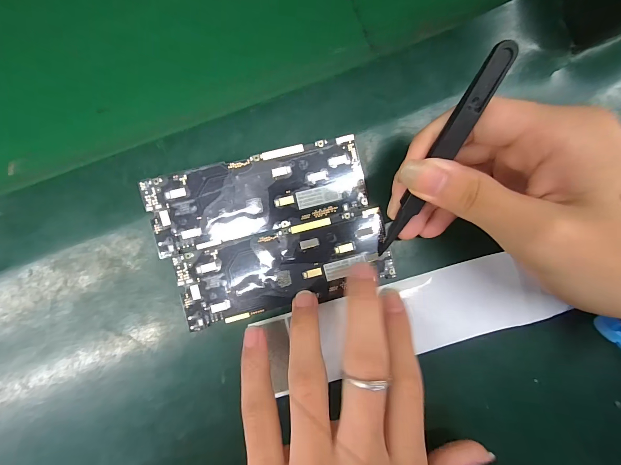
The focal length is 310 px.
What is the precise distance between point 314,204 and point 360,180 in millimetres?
31

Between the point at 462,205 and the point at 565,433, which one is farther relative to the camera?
the point at 565,433

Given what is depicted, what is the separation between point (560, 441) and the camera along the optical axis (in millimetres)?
206

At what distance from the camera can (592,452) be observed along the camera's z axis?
204 mm

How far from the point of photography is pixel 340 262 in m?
0.186

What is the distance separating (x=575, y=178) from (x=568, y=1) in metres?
0.143

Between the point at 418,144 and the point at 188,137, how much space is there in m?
0.129

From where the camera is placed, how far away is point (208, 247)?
18.1 centimetres

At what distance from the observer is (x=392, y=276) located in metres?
0.189

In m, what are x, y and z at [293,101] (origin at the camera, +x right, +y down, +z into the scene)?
(-0.010, -0.079, 0.187)

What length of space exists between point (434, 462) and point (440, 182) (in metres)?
0.151

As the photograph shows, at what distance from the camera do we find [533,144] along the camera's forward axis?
13.1 centimetres

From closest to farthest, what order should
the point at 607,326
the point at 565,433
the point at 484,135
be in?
the point at 484,135
the point at 607,326
the point at 565,433

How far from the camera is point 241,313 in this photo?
0.182 meters

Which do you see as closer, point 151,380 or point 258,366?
point 258,366

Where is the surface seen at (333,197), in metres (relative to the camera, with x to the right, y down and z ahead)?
(0.014, -0.021, 0.187)

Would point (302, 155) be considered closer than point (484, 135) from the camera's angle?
No

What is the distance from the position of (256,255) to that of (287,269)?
2.0 centimetres

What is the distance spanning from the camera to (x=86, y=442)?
0.583ft

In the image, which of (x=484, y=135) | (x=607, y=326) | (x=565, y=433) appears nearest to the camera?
(x=484, y=135)

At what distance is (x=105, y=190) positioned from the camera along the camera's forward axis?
177 mm

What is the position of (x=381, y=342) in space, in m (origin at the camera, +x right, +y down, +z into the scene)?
(0.033, 0.051, 0.145)

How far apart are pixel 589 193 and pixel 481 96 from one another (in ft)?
0.190
